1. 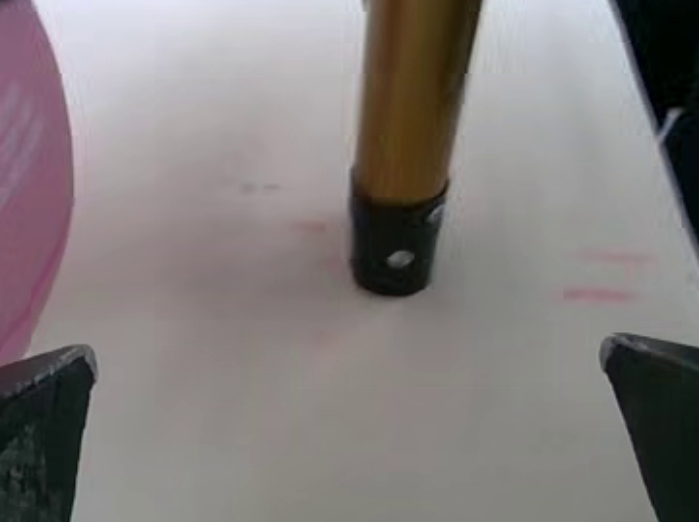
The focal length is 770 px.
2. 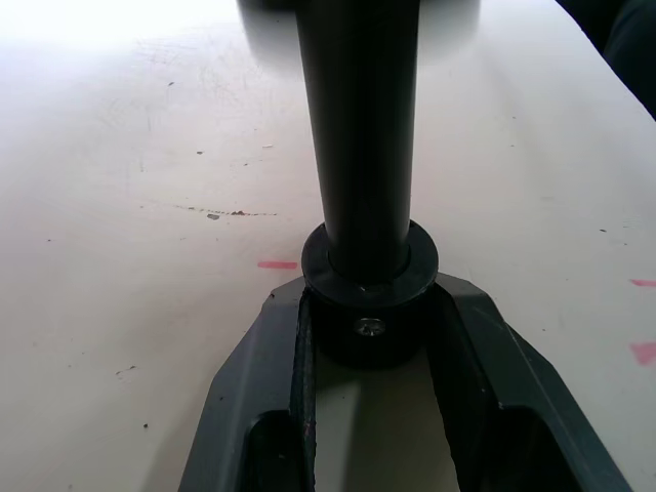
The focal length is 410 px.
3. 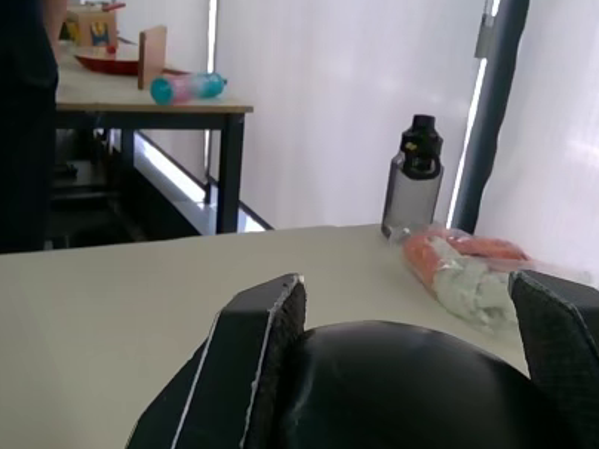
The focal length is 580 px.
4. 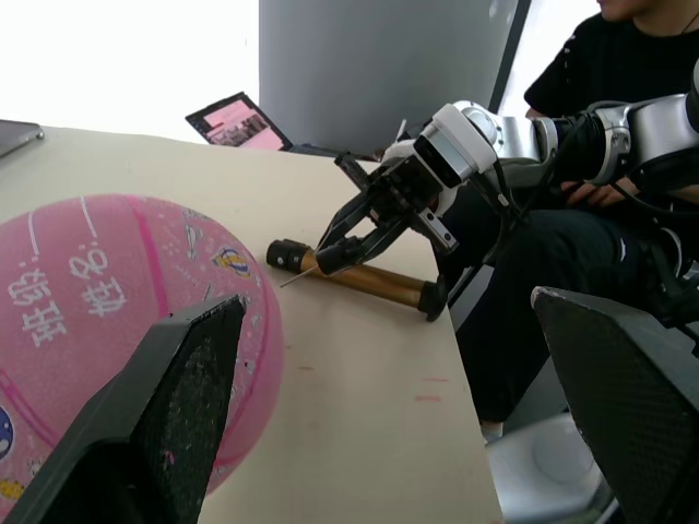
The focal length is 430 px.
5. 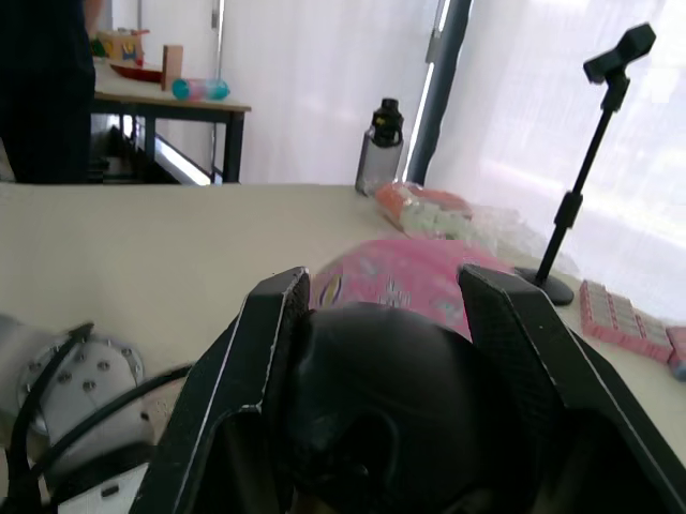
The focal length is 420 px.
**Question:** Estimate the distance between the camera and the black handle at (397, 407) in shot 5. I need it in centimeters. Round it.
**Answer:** 6cm

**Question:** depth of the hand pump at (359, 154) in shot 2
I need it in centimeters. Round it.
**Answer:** 6cm

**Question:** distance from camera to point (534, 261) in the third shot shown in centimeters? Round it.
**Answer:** 80cm

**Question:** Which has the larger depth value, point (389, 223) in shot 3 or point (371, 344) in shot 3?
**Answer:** point (389, 223) in shot 3

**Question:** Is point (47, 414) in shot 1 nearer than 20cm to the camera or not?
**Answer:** yes

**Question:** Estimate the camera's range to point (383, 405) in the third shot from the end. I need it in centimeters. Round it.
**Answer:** 7cm

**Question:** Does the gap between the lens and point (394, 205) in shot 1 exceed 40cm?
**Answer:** no

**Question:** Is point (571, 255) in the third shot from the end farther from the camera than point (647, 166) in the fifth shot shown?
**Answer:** yes

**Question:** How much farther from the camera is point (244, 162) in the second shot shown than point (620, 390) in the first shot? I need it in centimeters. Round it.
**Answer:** 5cm

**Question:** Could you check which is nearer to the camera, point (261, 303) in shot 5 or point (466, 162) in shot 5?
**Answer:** point (261, 303) in shot 5

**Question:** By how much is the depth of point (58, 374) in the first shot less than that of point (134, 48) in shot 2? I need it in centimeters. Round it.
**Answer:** 14cm

